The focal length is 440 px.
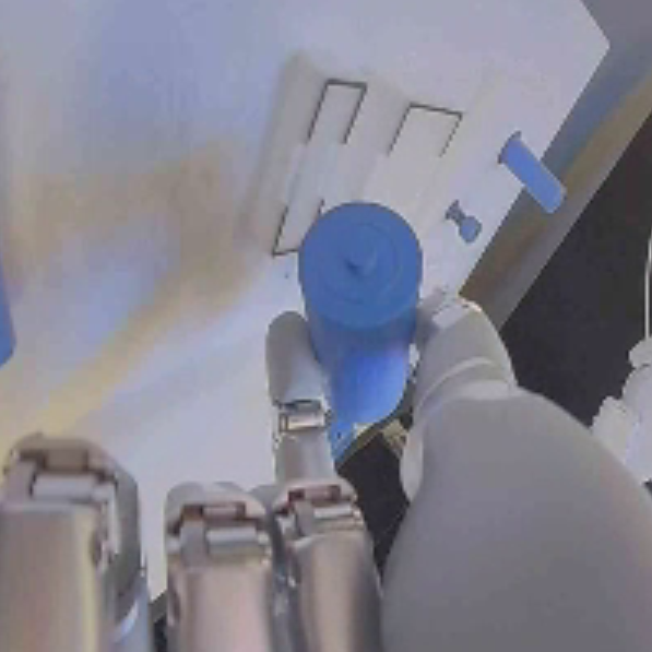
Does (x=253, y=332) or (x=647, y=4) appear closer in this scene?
(x=253, y=332)

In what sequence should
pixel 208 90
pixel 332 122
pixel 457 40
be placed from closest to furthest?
pixel 208 90 < pixel 332 122 < pixel 457 40

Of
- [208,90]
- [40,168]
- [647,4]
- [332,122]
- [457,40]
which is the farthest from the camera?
[647,4]

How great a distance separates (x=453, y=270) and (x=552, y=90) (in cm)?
13.5

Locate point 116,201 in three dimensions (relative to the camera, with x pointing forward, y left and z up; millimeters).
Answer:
(117, 58, 29)

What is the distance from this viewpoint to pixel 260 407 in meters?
0.260

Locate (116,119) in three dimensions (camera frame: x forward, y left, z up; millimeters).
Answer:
(103, 53, 42)

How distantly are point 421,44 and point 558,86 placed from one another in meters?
0.165

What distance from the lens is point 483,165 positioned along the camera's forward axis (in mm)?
261

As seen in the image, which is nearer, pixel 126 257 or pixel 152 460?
pixel 126 257

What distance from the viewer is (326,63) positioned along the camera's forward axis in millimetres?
139

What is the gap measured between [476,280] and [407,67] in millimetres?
326

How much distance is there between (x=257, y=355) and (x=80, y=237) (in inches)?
4.58

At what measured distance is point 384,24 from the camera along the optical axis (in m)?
0.144

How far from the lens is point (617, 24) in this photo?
0.876 ft

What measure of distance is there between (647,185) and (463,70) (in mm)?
604

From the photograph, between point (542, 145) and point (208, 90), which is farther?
point (542, 145)

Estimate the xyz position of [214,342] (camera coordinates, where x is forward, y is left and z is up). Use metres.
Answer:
(0.190, 0.048, -0.005)

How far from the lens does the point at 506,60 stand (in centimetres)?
20.6

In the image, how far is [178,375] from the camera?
18.4 centimetres

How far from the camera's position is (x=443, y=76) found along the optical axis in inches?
7.20

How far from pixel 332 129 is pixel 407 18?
0.151ft

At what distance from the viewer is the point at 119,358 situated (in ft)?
0.497
